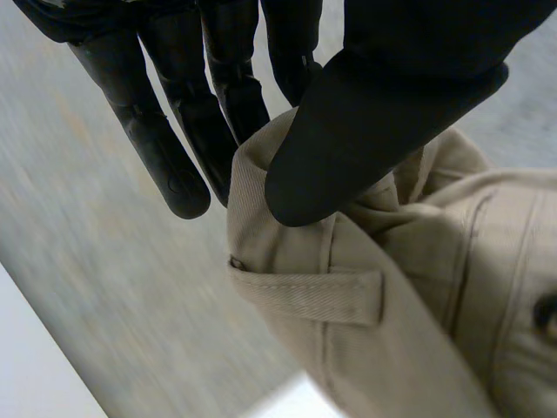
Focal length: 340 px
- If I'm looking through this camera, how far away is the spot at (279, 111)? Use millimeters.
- 629 mm
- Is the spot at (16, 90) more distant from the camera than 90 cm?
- no
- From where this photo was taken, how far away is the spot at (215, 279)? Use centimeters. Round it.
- 60 cm
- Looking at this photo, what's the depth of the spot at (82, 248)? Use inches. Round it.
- 23 in
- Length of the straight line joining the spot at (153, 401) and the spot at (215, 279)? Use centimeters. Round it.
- 23 cm
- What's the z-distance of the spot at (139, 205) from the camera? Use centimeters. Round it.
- 59 cm
